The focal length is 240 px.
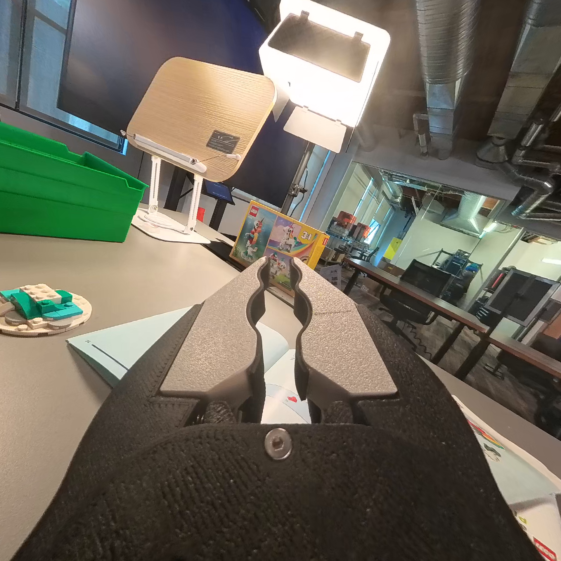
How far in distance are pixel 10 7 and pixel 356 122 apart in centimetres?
277.1

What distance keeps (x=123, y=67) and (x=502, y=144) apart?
4456mm

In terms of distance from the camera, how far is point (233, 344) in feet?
0.257

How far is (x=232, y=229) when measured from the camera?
3.685m

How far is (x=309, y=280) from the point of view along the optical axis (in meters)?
0.110

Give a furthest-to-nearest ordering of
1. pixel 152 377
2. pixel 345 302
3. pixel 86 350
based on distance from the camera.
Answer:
pixel 86 350 > pixel 345 302 > pixel 152 377

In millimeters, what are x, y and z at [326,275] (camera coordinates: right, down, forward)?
(494, -52, 2526)

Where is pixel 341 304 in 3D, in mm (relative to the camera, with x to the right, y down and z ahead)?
(25, 10, 96)

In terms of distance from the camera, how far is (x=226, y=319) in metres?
0.089

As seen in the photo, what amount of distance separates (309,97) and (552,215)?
5511 mm

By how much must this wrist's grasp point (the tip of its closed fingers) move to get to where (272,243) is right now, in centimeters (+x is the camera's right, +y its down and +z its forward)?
(-1.7, -6.5, 35.0)

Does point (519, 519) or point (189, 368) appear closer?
point (189, 368)

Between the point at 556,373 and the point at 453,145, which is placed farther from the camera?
the point at 453,145

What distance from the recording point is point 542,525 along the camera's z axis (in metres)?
0.197

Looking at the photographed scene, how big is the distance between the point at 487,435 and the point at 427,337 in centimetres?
367.8

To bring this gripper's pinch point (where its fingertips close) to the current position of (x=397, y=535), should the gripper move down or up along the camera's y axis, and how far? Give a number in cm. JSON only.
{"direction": "down", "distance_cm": 5.6}

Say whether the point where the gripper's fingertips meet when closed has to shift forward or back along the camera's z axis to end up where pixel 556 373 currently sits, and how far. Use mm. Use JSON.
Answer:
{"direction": "forward", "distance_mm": 1302}

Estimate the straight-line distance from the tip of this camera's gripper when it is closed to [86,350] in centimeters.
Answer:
15.8

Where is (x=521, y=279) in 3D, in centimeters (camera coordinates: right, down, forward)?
(154.0, -0.7, 150.1)

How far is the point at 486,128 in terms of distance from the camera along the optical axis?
11.532ft

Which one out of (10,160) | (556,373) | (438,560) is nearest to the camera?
(438,560)

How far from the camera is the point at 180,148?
0.512 m

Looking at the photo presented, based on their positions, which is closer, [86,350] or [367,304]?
[86,350]

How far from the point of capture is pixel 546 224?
163.12 inches

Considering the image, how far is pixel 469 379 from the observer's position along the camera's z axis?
2.689 m

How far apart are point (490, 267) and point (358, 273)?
423.6 cm
